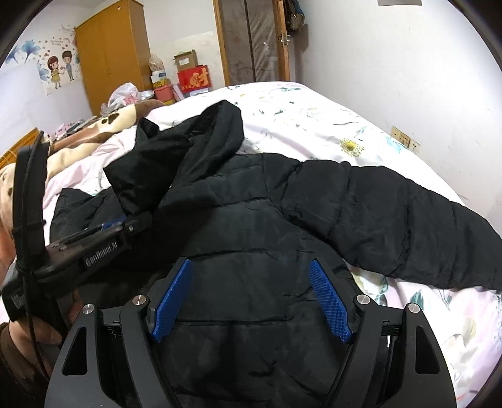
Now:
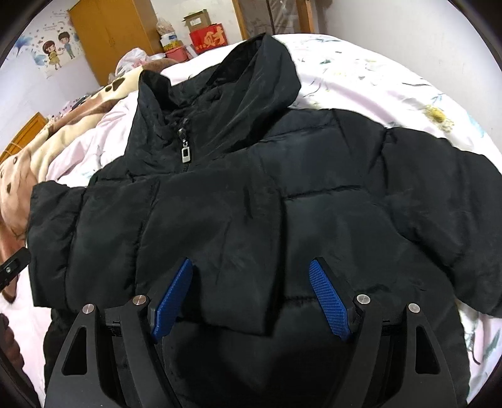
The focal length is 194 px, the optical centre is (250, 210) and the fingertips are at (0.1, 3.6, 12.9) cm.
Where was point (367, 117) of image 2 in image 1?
[286, 156]
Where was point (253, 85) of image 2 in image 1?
[213, 138]
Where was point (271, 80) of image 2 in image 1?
[224, 135]
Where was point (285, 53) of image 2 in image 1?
[236, 114]
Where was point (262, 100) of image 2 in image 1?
[216, 149]
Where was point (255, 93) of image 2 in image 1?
[213, 144]
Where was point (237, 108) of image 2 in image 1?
[201, 154]
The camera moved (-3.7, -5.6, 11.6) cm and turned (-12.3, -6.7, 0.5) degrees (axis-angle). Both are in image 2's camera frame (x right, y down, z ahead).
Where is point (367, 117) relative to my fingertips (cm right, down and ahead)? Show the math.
Match in image 1: (286, 156)
Lens distortion: too large to triangulate
Depth: about 17.4 cm
Right of the camera: about 13.6 cm
Down from the camera: about -10.7 cm
From the fingertips = (right, down, depth) - fingertips = (13.6, -10.7, 17.4) - (0.1, 3.6, 12.9) = (13.5, -14.3, 4.5) cm
Between the fingers? no
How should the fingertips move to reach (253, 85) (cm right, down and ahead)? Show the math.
Match in image 1: (213, 138)
Lens distortion: too large to triangulate
Depth: about 19.1 cm
Right of the camera: about 0.5 cm
Down from the camera: about -14.6 cm
From the fingertips = (right, down, depth) - fingertips = (0.5, -14.6, 19.1) - (0.1, 3.6, 12.9) = (0.4, -18.2, 6.2) cm
Between the fingers? no
